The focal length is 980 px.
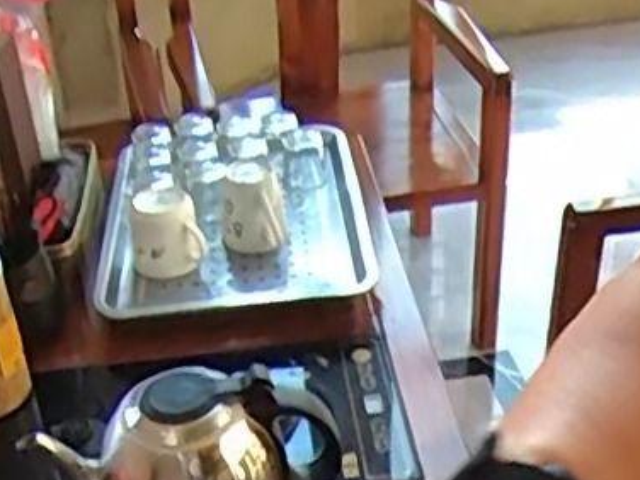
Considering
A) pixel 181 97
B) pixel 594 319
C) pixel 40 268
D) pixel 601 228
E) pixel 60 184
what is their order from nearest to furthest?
pixel 594 319
pixel 40 268
pixel 60 184
pixel 601 228
pixel 181 97

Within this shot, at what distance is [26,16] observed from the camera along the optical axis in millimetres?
1090

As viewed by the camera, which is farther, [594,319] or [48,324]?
[48,324]

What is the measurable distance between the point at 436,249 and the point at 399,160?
27.0 cm

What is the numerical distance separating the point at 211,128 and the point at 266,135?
6.8cm

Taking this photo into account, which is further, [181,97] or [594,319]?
[181,97]

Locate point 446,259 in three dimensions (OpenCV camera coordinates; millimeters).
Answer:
(306, 47, 2367)

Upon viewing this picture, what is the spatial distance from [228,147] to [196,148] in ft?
0.127

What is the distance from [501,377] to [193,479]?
145.5cm

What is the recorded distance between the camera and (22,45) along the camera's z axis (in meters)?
1.106

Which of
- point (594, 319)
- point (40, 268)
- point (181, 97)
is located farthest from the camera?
point (181, 97)

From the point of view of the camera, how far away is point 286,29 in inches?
84.64

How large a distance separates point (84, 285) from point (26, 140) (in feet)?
0.776

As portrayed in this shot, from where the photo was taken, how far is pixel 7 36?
1.101 metres

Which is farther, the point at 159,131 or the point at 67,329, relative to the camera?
the point at 159,131

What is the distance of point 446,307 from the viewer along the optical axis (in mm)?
2304

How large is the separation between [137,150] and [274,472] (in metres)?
0.552

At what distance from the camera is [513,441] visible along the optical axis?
1.178 ft

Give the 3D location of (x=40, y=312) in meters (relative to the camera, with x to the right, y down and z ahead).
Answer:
(-0.275, 0.071, 0.964)

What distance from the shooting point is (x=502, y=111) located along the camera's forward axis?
1.849 m

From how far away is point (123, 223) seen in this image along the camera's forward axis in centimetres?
112.7

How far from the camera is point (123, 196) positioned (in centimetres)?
114.9

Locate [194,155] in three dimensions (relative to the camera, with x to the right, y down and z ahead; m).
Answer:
(-0.146, -0.098, 1.146)
